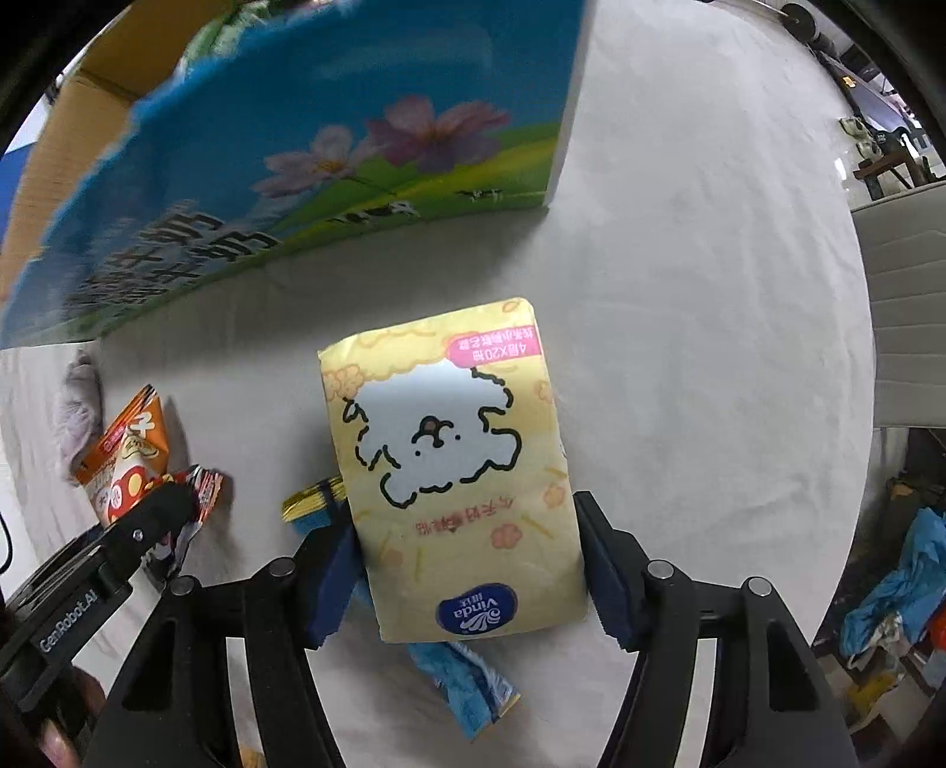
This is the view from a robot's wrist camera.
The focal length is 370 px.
1. Verify: width of the yellow Vinda tissue pack > 4 cm?
yes
2. Of the two, the yellow Vinda tissue pack and the white tablecloth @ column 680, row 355, which is closest to the camera?
yellow Vinda tissue pack
